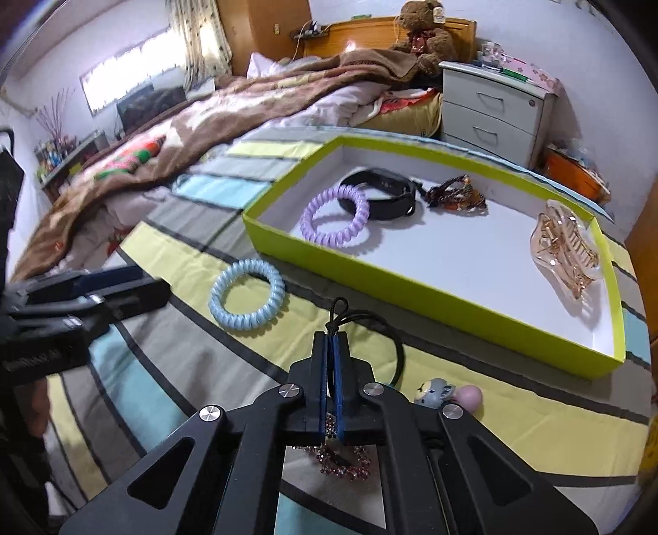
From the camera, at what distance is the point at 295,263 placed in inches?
6.60

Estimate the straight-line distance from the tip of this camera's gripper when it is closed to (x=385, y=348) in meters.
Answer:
0.030

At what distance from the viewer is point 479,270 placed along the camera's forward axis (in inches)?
5.85

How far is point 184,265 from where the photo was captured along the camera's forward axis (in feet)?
0.627

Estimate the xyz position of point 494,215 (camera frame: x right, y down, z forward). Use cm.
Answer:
(14.4, -5.2, 17.9)

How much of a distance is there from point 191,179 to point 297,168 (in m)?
0.196

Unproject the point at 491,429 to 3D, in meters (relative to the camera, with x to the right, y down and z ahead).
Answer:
(0.084, 0.078, 0.092)

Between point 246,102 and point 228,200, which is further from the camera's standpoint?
point 246,102

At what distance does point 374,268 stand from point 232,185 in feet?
0.696

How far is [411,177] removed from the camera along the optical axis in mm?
222

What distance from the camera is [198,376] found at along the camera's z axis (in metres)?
0.131

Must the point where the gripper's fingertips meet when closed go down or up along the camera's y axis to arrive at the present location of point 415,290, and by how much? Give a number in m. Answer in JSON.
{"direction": "up", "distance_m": 0.030}

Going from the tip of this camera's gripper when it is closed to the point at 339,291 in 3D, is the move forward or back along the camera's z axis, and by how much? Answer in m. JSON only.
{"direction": "forward", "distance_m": 0.027}

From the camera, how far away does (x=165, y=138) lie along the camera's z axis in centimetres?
64.7

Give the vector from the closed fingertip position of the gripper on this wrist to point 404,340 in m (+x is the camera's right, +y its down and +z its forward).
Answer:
(0.041, -0.001, 0.002)

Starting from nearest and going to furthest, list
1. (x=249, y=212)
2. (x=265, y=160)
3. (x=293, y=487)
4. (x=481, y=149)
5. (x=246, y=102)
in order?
(x=293, y=487), (x=249, y=212), (x=265, y=160), (x=481, y=149), (x=246, y=102)

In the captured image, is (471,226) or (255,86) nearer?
(471,226)

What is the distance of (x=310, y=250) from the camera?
0.471ft

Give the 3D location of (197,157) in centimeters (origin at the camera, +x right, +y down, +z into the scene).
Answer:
(-29.9, -27.4, 48.0)

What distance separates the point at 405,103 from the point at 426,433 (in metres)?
0.968

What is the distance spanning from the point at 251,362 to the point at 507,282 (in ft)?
0.563

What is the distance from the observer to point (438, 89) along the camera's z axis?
28.80 inches

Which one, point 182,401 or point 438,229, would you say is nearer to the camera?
point 182,401

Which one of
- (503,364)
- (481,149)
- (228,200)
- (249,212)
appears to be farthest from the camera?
(481,149)

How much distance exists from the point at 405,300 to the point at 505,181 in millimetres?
157

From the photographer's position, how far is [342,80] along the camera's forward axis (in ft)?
2.048

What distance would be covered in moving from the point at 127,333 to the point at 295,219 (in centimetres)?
17.2
